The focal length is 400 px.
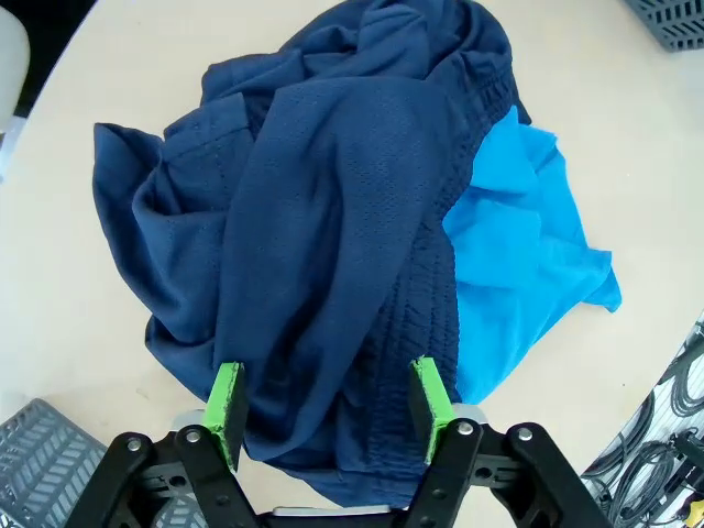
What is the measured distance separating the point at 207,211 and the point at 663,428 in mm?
803

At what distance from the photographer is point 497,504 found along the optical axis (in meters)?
0.33

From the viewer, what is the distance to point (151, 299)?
0.15 m

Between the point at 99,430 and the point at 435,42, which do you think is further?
the point at 99,430

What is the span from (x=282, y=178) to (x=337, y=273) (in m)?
0.04

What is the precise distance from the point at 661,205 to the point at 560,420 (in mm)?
212

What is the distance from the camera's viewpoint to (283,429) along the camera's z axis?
0.16 metres

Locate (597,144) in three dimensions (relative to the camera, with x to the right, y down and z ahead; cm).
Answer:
(18.6, -9.2, 25.1)

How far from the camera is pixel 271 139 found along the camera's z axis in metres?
0.13

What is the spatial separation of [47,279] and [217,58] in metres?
0.20

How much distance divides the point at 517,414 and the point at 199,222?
0.29 metres

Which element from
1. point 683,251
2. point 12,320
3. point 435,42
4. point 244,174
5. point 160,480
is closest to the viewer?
point 160,480

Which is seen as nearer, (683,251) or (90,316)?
(90,316)

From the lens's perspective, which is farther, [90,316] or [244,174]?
[90,316]

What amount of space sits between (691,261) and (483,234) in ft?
0.89

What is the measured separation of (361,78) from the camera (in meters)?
0.13

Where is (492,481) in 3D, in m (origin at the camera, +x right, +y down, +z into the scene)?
(0.040, 0.061, 0.097)

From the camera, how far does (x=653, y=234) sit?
10.75 inches

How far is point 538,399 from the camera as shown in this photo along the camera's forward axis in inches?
11.75

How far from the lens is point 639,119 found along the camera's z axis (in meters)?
0.25

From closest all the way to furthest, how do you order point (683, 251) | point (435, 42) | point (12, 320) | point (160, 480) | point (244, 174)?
point (160, 480), point (244, 174), point (435, 42), point (12, 320), point (683, 251)

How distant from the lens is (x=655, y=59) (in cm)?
23.6

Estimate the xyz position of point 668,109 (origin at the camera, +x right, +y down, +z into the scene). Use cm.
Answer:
(27.7, -13.7, 24.7)
